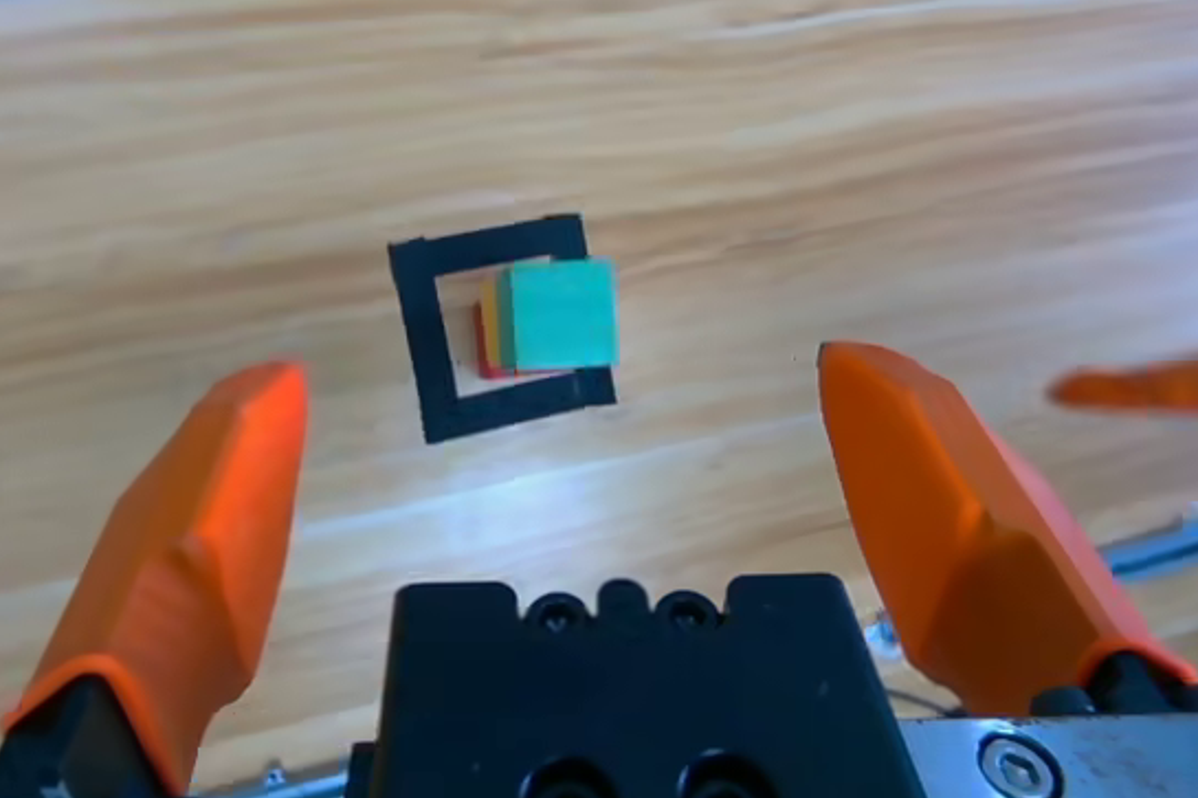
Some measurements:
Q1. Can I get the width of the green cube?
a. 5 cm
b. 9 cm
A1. a.

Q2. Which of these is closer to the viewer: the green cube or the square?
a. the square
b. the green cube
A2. b.

